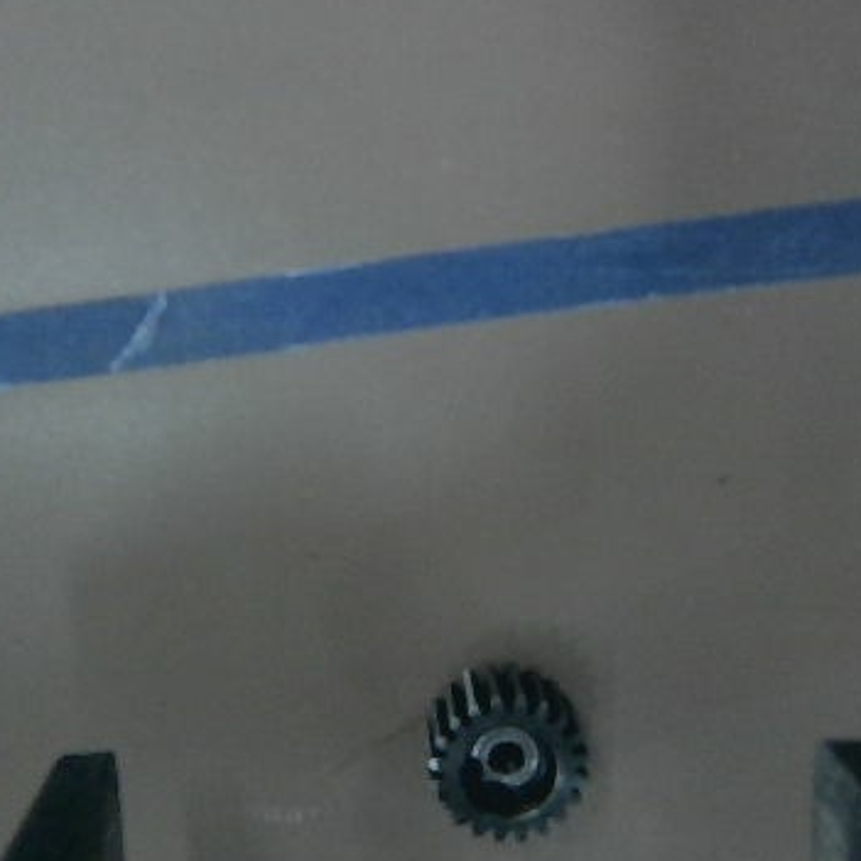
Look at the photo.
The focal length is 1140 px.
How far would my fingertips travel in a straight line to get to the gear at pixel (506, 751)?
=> 0.3 in.
